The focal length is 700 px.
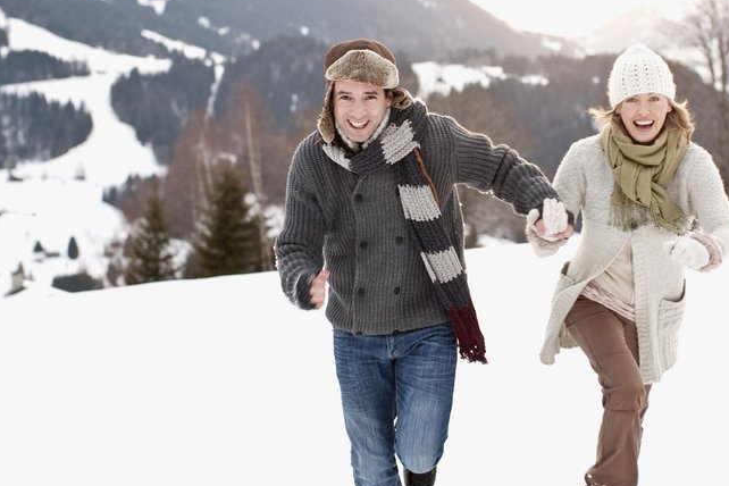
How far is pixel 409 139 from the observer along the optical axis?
284cm

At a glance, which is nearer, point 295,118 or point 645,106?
point 645,106

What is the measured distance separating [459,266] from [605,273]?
0.68 meters

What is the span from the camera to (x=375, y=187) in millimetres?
2854

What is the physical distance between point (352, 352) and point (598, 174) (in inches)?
52.7

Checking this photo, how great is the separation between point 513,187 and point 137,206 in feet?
221

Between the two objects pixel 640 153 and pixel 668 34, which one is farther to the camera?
pixel 668 34

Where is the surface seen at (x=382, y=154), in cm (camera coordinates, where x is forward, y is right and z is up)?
(281, 7, 35)

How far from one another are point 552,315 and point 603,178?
0.65 meters

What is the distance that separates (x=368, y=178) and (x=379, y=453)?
3.72 feet

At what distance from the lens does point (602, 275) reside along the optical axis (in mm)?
3057

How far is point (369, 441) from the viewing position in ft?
9.65

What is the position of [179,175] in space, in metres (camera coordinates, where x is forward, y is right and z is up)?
(45.98, -11.85, 4.38)

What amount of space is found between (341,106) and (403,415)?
131 cm

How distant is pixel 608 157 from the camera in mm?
3047

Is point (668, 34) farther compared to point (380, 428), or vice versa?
point (668, 34)

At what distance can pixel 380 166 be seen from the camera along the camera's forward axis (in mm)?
2829

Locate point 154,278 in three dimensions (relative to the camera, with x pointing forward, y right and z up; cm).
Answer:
(3096, -896, -151)

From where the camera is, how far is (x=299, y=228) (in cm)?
291

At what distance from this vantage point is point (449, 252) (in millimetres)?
2892

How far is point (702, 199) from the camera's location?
2882 millimetres
